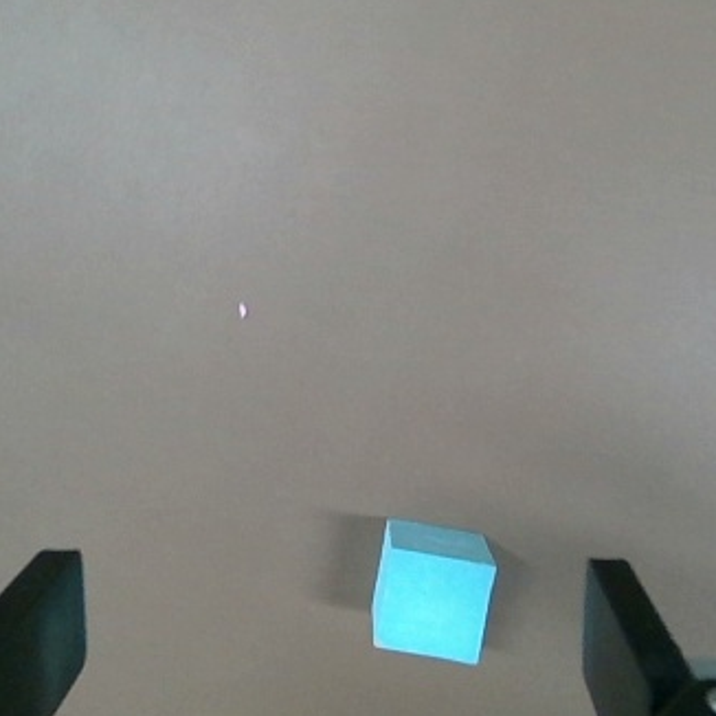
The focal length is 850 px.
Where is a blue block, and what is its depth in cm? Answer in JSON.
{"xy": [433, 589], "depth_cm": 48.4}
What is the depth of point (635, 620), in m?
0.13
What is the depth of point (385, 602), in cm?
48.5
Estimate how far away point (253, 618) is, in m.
0.54
